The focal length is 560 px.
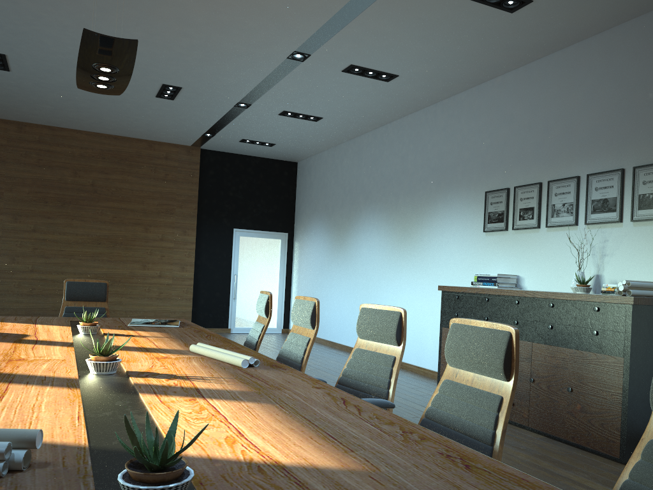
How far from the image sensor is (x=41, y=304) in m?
10.1

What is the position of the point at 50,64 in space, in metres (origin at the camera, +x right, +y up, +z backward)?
(-3.42, 2.55, -7.00)

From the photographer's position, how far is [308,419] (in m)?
1.84

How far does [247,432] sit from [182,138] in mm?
9732

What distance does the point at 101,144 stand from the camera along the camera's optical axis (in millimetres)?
10482

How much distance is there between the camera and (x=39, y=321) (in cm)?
443

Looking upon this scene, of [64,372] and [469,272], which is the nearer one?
[64,372]

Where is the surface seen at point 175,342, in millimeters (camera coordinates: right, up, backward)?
(-955, -455, -3579)

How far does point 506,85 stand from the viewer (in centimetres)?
651

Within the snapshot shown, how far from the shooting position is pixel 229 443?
1.54m

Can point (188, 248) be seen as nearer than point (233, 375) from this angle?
No

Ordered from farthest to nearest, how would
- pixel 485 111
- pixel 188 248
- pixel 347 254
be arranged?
pixel 188 248 > pixel 347 254 > pixel 485 111

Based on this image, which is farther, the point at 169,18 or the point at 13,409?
the point at 169,18

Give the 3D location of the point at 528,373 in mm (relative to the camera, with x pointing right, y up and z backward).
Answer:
(1792, -906, -4999)

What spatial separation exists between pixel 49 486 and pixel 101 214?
33.2 feet

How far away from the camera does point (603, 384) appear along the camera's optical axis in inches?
170

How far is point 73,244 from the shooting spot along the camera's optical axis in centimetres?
1030

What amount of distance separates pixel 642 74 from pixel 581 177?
101cm

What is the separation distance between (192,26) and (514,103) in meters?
3.59

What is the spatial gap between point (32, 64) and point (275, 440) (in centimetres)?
713

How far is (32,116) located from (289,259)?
5.49m

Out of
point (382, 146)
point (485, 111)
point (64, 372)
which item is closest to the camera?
point (64, 372)

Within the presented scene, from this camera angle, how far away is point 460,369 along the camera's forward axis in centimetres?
232
